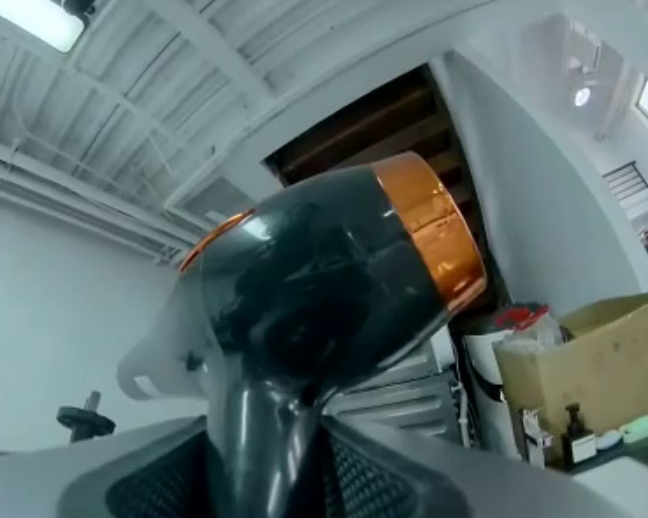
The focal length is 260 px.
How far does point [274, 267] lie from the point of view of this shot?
I'd say 87 mm.

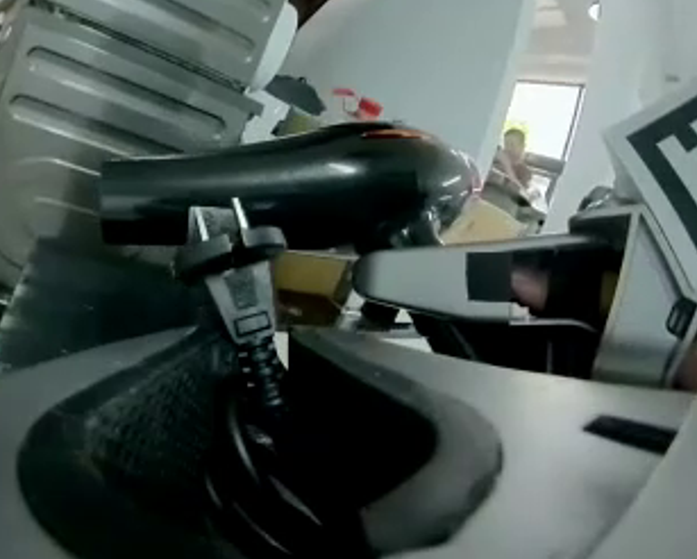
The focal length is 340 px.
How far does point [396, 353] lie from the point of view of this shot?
I'd say 97 mm.

